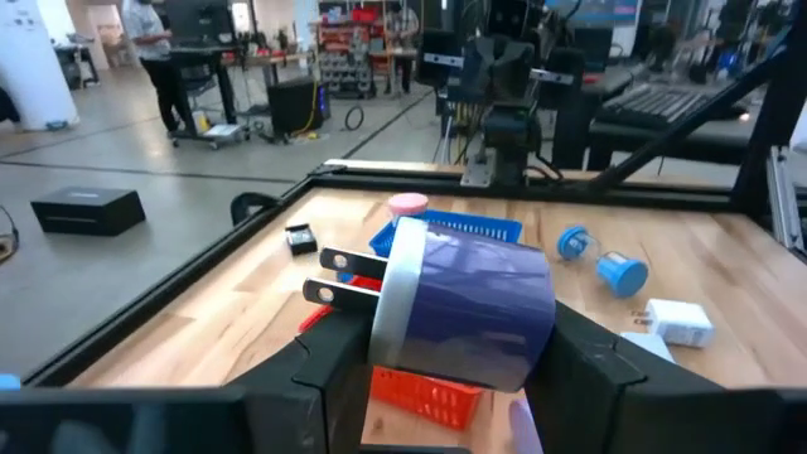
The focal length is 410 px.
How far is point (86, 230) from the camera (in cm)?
252.3
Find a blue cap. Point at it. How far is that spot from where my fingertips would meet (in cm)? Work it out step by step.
Where the fingertips would meet: at (445, 302), depth ~ 11.0 cm
Blue cap: at (623, 273), depth ~ 42.6 cm
Forward = object depth - fingertip depth = 42.6 - 11.0 = 31.6 cm
Right of the fingertips ~ 21.7 cm
Down from the fingertips ~ 2.5 cm
Straight-line distance = sqrt(forward**2 + right**2 + down**2) = sqrt(31.6**2 + 21.7**2 + 2.5**2) = 38.4 cm
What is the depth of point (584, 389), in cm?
6.8
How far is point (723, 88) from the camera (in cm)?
56.9
